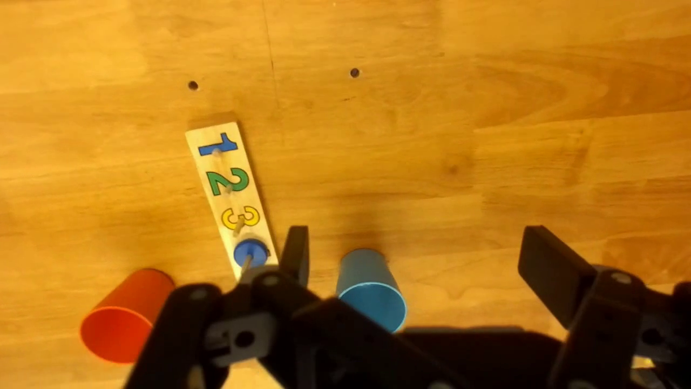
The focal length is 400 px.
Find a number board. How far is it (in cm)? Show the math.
Position in the image: (217, 146)
Edge pixels: (211, 206), (257, 190)
Size in the image = sqrt((257 - 211)^2 + (206 - 190)^2) = 49 px
Real size: about 5.3 cm
Depth = focal length * real size / size in the image = 400 * 5.3 / 49 = 43.3 cm
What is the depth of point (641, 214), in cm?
46.5
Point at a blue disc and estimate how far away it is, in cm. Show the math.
Position in the image: (250, 247)
Edge pixels: (234, 253), (268, 253)
Size in the image = 268 - 234 = 34 px
Real size: about 3.7 cm
Depth = focal length * real size / size in the image = 400 * 3.7 / 34 = 43.5 cm
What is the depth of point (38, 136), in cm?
40.3
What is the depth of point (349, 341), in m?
0.082
